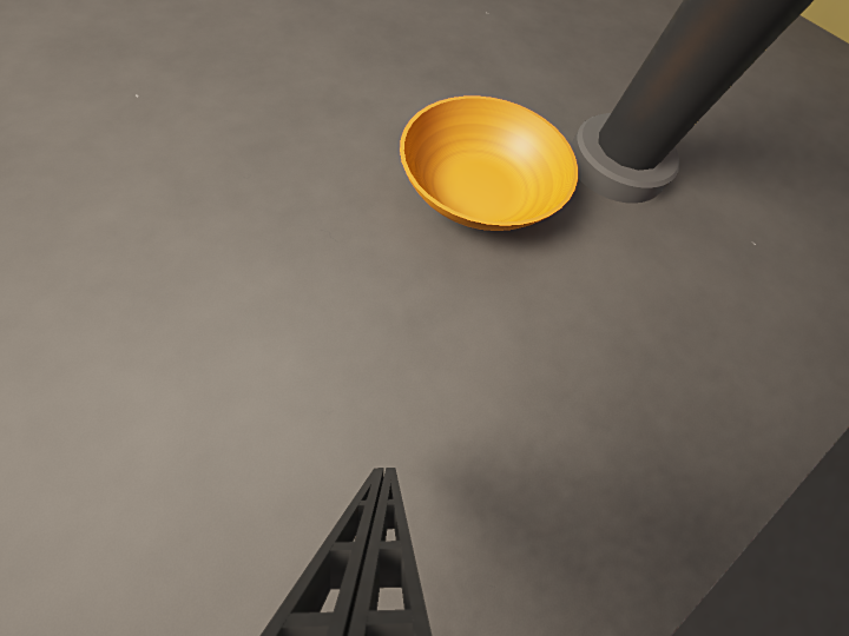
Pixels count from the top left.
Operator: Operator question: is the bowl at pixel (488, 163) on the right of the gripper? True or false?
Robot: True.
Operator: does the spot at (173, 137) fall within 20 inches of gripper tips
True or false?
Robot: True.
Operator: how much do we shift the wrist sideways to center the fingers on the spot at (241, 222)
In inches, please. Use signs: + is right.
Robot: -4.4
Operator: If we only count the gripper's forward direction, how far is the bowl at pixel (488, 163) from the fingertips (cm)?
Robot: 13.2
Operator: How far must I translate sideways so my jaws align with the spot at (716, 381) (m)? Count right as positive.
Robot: 0.214
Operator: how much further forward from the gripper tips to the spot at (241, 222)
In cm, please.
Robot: 9.5
